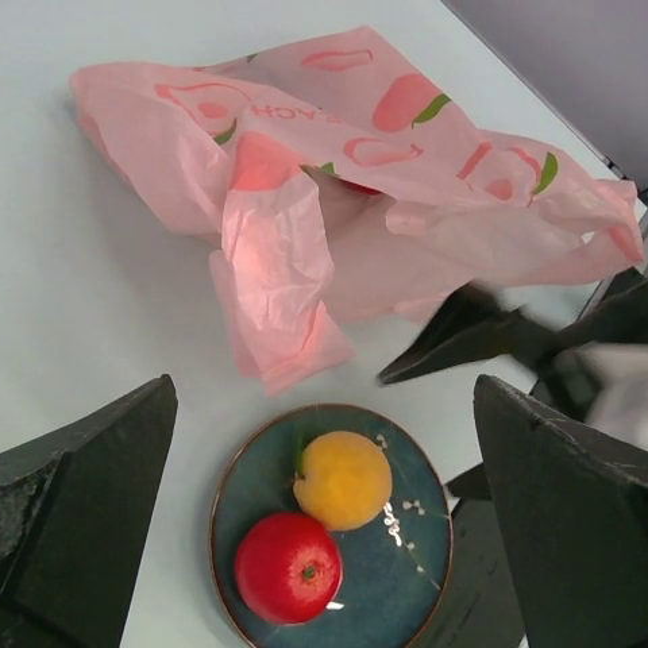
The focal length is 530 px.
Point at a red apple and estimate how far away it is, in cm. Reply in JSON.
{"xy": [289, 560], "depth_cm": 36.5}
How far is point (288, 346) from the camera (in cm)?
29.0
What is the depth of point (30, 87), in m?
0.51
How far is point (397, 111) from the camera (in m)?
0.48
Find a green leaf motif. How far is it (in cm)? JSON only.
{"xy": [550, 168], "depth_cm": 40.6}
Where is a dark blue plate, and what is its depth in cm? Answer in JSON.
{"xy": [397, 556], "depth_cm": 46.1}
